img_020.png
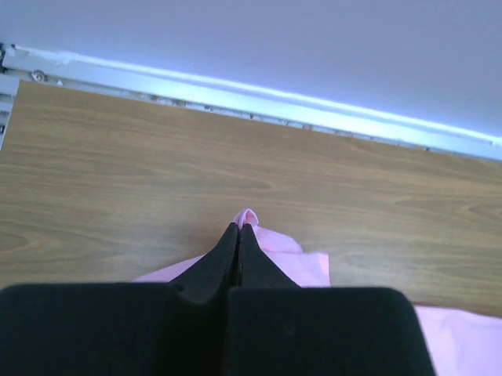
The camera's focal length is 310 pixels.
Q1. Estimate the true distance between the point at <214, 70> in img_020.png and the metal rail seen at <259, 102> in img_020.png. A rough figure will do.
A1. 6 centimeters.

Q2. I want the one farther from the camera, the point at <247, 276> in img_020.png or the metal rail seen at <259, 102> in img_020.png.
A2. The metal rail seen at <259, 102> in img_020.png.

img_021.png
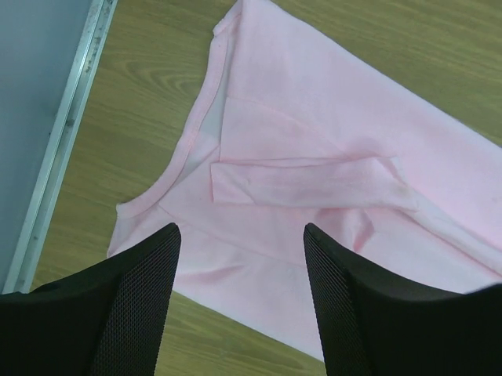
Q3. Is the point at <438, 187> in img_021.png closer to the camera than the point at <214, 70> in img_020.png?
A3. Yes.

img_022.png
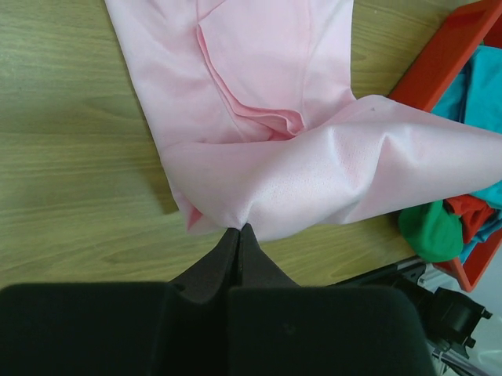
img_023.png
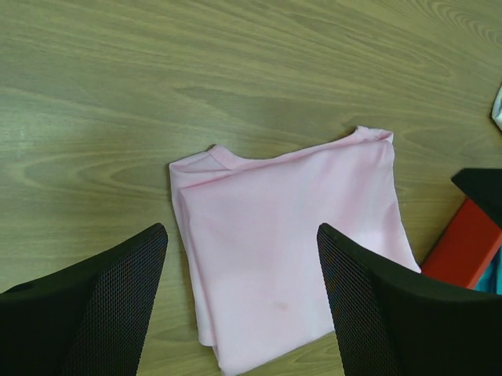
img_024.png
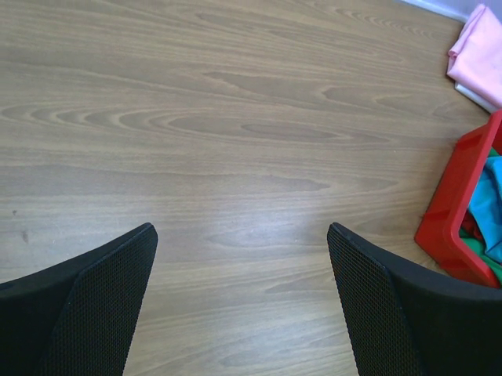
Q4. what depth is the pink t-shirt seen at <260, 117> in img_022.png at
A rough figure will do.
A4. 31 centimeters.

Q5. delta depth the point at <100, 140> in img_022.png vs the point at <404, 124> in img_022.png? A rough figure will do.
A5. 7 centimeters.

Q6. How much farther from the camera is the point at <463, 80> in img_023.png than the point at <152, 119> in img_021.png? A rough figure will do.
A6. 17 centimeters.

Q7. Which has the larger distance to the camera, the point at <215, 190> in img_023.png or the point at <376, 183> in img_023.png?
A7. The point at <376, 183> in img_023.png.

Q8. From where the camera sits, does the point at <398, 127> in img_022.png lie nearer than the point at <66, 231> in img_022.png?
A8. Yes.

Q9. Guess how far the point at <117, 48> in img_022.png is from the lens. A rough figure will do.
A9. 24 centimeters.

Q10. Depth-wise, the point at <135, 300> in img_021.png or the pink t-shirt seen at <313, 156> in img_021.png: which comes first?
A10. The point at <135, 300> in img_021.png.

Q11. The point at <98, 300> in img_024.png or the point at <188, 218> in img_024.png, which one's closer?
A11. The point at <98, 300> in img_024.png.

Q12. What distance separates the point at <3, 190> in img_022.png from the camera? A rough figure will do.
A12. 22 centimeters.

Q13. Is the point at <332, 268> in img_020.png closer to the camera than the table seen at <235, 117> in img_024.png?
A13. Yes.

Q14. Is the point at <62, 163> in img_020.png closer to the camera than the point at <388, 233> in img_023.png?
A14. Yes.

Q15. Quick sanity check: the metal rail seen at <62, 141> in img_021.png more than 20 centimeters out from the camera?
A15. Yes.

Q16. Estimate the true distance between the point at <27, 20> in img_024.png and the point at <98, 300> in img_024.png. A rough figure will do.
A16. 40 centimeters.

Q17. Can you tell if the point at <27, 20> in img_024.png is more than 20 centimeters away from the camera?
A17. Yes.

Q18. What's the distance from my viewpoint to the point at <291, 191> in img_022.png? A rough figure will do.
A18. 16 centimeters.

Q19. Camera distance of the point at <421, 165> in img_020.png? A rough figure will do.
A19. 37 centimeters.

